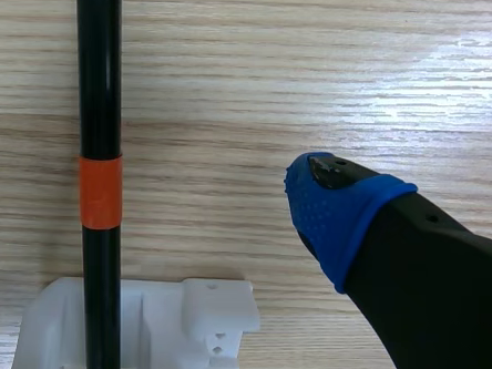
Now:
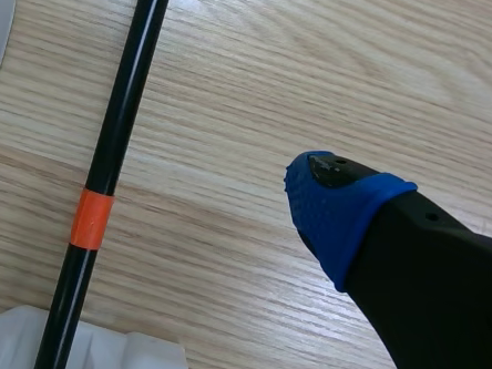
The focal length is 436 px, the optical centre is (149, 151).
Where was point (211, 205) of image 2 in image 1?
[252, 120]
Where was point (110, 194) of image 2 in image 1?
[116, 156]
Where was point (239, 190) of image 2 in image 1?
[287, 91]
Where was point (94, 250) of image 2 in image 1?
[115, 228]
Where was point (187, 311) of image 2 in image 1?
[247, 245]
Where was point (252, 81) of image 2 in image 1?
out of view
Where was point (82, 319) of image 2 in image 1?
[127, 281]
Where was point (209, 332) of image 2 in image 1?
[278, 260]
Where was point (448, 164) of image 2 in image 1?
out of view
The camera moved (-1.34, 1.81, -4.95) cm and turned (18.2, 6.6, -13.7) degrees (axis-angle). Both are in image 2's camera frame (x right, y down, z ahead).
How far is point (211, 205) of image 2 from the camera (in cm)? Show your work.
Match in image 1: (252, 120)
Lens distortion: small
Corrected for the turn = (252, 120) rotated by (-18.2, -6.6, 13.7) degrees = (191, 279)
Parallax in y = 279 - 205 = 74 px
Pixels from centre = 279 - 151 = 128 px
Depth = (focal length * move down - pixels from centre * move ahead) / parallax = (436 * 1.81 - 128 * (-4.95)) / 74 = (789.16 - (-633.6)) / 74 = 1422.76 / 74 = 19.2 cm
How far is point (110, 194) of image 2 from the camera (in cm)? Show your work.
Match in image 1: (116, 156)
Lens distortion: small
Corrected for the turn = (116, 156) rotated by (-18.2, -6.6, 13.7) degrees = (44, 285)
Parallax in y = 285 - 194 = 91 px
Pixels from centre = 285 - 151 = 134 px
Depth = (focal length * move down - pixels from centre * move ahead) / parallax = (436 * 1.81 - 134 * (-4.95)) / 91 = (789.16 - (-663.3)) / 91 = 1452.46 / 91 = 16.0 cm
